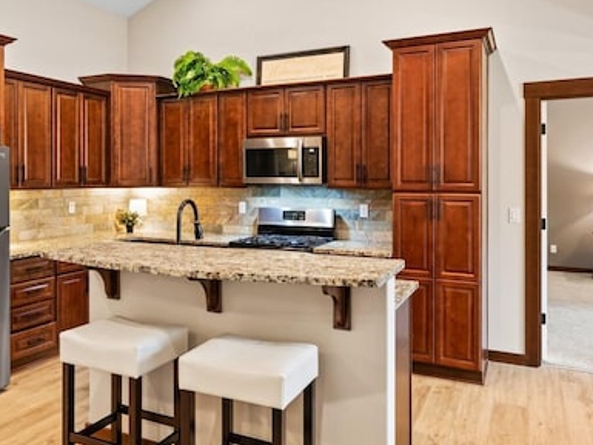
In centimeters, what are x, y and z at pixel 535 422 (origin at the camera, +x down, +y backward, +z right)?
(115, -343, 137)

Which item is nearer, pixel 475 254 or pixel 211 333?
pixel 211 333

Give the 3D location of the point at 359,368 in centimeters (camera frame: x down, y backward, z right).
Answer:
(60, -234, 25)

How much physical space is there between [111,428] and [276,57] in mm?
3492

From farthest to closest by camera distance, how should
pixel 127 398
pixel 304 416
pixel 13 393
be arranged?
pixel 13 393, pixel 127 398, pixel 304 416

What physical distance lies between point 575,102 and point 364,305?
7.27 metres

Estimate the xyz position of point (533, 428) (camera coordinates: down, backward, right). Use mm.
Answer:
(1157, -3340, 1326)

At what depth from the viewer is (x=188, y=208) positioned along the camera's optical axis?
5.41 metres

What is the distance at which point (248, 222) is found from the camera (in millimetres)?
5228

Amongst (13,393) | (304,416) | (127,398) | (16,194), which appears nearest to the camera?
(304,416)

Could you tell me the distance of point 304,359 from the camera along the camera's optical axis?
2.18m

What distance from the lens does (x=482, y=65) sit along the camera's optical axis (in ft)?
12.8

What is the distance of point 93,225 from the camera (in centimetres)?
529

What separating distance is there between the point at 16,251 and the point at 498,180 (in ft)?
12.2

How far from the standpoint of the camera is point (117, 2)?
5.34m

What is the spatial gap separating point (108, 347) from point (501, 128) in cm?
339

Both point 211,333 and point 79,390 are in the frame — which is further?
point 79,390

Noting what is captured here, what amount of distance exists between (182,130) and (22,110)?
4.83 feet

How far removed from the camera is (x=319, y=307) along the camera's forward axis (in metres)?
2.37

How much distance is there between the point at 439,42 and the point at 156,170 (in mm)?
2825

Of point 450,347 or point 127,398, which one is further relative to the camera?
point 450,347

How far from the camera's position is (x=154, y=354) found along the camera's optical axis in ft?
7.58

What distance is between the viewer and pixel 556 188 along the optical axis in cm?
859
